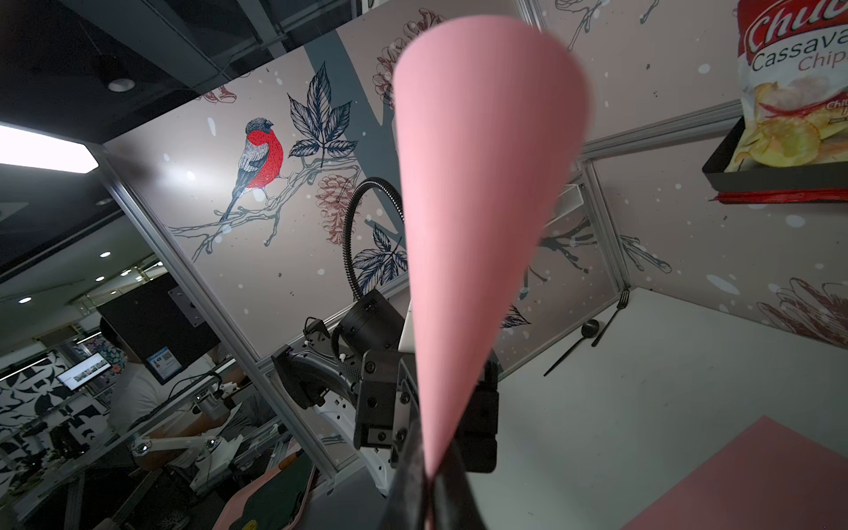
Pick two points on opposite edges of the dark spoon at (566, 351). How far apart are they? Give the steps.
Actual size ~ 20.4 cm
Endpoints: (543, 375), (597, 321)
Size in the image = sqrt((597 - 543)**2 + (375 - 321)**2) = 76 px
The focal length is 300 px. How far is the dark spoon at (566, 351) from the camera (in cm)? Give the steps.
Distance from the camera = focal length * actual size / size in the image = 300 * 20.4 / 76 = 80.5 cm
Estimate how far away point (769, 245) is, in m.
0.568
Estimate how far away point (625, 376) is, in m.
0.659
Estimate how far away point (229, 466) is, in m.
1.158
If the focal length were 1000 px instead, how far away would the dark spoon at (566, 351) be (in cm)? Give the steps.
Distance from the camera = focal length * actual size / size in the image = 1000 * 20.4 / 76 = 268.4 cm
